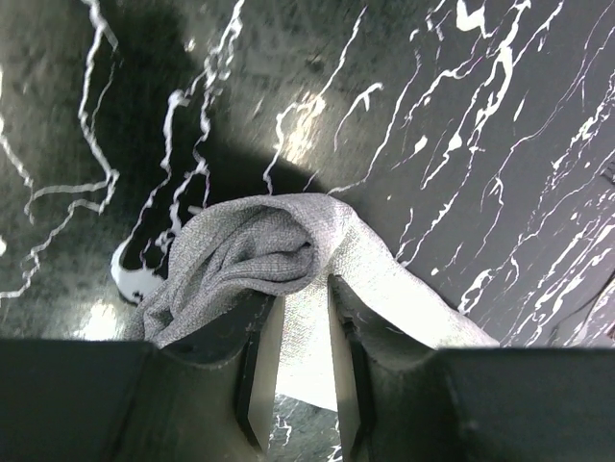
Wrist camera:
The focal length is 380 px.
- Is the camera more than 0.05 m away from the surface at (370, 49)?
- yes
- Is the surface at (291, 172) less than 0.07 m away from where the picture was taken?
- no
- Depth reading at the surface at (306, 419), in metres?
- roughly 0.25 m
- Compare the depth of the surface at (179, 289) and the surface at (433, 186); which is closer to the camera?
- the surface at (179, 289)
